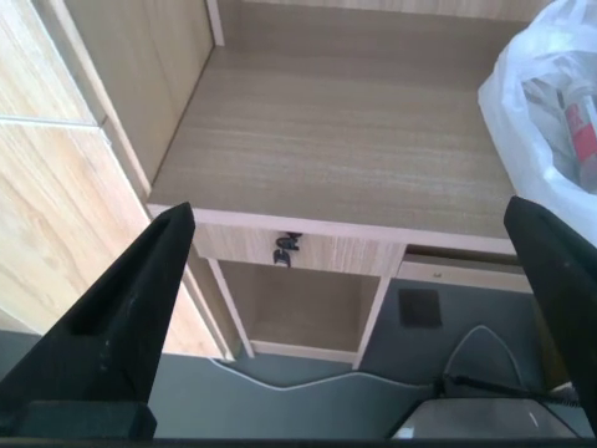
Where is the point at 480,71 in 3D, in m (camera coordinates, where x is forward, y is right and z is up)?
(0.628, 0.284, 0.236)

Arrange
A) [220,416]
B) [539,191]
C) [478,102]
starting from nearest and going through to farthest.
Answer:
[539,191]
[478,102]
[220,416]

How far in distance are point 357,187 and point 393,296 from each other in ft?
2.475

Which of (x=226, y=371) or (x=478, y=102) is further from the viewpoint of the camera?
(x=226, y=371)

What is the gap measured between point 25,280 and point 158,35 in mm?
551

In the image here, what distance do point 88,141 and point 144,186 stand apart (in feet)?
0.299

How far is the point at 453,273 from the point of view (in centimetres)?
55.1

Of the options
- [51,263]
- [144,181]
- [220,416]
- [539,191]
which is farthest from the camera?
[220,416]

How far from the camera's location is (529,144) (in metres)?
0.402

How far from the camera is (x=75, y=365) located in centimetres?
7.5

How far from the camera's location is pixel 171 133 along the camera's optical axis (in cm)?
53.2

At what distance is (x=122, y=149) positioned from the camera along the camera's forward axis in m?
0.432

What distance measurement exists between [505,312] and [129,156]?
1082 mm

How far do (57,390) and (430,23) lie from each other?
789 millimetres

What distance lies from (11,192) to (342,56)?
497 mm

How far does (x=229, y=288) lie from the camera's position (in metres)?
0.745

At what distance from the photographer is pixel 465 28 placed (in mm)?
701

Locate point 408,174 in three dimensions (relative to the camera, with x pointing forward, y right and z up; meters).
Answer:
(0.502, 0.136, 0.060)

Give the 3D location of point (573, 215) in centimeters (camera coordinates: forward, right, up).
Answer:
(38.3, 26.5, 0.8)

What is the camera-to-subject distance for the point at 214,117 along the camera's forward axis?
562 mm

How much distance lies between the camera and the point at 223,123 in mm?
554

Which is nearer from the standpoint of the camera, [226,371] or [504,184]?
[504,184]

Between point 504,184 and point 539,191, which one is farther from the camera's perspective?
point 504,184
